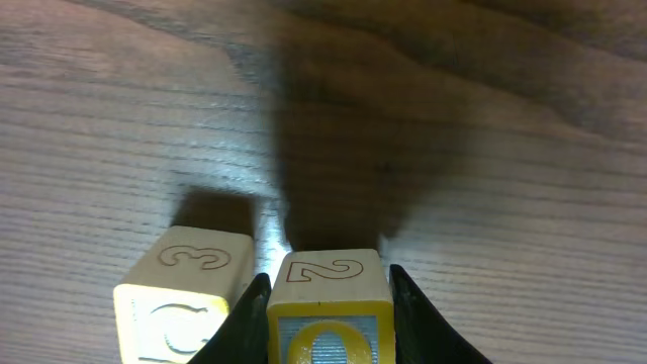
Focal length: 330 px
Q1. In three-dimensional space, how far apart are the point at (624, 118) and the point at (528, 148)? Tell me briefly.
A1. About 2.6 cm, straight-line.

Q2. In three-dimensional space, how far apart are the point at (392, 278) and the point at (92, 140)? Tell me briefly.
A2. About 9.9 cm, straight-line.

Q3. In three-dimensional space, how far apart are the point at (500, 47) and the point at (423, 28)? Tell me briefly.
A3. About 2.2 cm, straight-line.

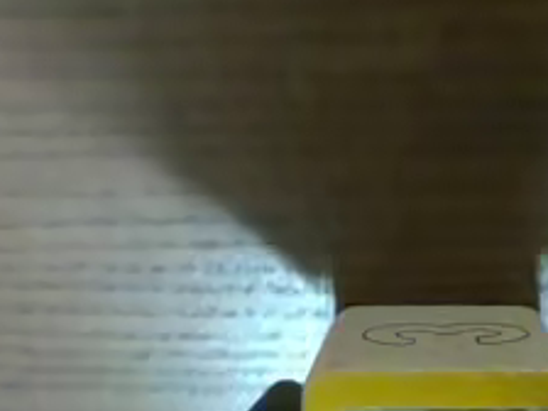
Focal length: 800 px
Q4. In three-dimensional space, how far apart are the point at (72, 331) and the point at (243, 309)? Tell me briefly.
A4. About 2.5 cm, straight-line.

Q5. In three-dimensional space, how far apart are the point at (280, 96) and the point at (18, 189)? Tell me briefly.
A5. About 3.8 cm, straight-line.

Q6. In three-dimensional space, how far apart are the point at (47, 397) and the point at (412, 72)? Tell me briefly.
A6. About 7.5 cm, straight-line.

